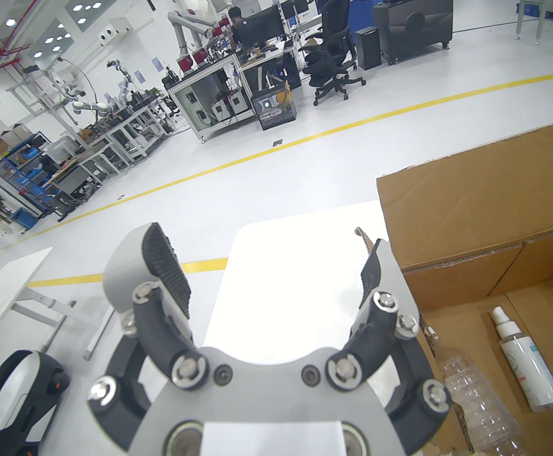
Can you tell how far the spot at (95,345) is from the camera? Round it.
Answer: The depth is 139 cm.
what is distance between the spot at (484,365) and the spot at (179,146)
Round it.
Answer: About 442 cm.
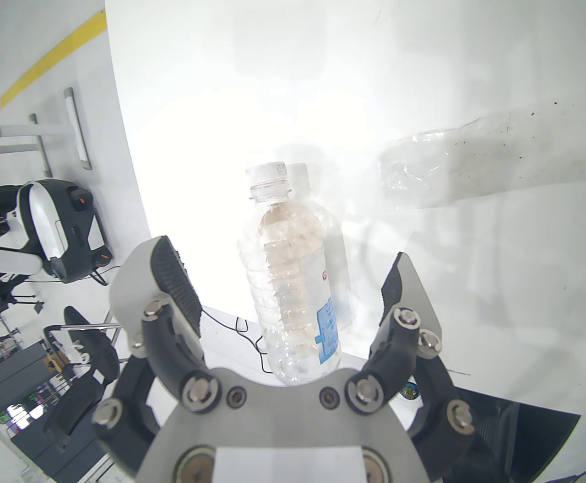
Can you tell how far the spot at (89,154) is from the camera? Round it.
Answer: The depth is 128 cm.
what is distance between the spot at (117,134) and the spot at (82,269)
Round it.
Answer: About 94 cm.
